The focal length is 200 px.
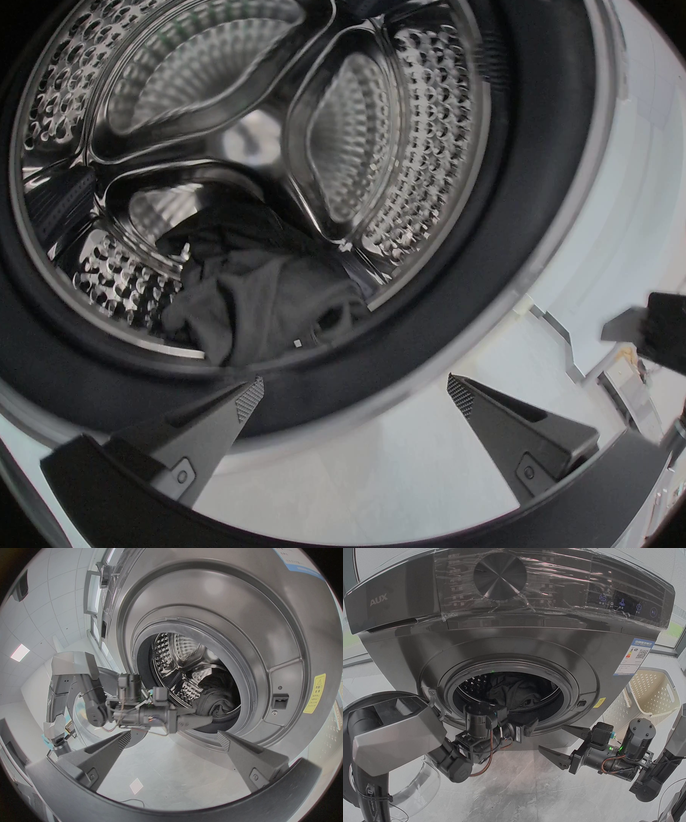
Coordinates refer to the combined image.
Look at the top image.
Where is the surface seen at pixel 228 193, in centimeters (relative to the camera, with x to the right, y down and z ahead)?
(-15.9, -11.1, 24.0)

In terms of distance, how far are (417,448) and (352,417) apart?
43.8cm

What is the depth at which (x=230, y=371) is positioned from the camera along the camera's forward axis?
12.9cm

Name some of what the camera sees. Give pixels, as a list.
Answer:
- black clothing (254, 292)

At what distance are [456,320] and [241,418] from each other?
148mm

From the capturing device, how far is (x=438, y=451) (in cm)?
35.5

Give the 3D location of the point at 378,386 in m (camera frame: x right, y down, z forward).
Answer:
(0.025, 0.082, 0.131)

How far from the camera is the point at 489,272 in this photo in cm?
11.6

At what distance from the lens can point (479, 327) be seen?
11.9cm

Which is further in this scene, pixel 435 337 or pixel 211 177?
pixel 211 177

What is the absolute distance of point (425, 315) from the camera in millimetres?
149

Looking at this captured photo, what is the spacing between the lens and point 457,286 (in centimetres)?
13.6

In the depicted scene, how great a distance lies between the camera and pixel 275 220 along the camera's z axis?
8.29 inches

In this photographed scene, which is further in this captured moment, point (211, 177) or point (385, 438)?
point (385, 438)

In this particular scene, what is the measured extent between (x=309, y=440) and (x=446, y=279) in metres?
0.16

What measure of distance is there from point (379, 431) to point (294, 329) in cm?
43.9

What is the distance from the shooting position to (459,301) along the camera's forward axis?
13.2cm

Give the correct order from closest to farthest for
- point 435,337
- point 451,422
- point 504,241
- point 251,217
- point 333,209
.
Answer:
point 504,241 → point 435,337 → point 251,217 → point 333,209 → point 451,422
